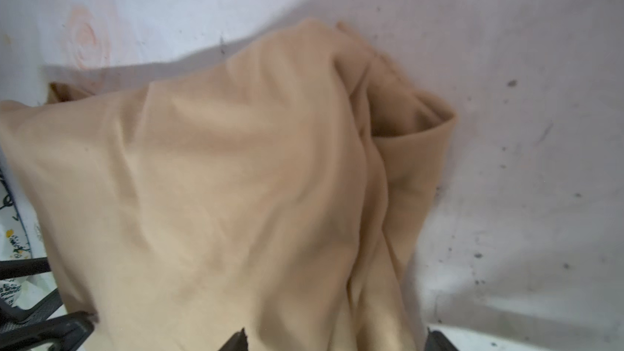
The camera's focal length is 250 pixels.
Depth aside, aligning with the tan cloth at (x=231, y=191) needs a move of 3.7 cm to the left and 5.1 cm up.
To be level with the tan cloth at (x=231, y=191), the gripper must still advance 2.0 cm.
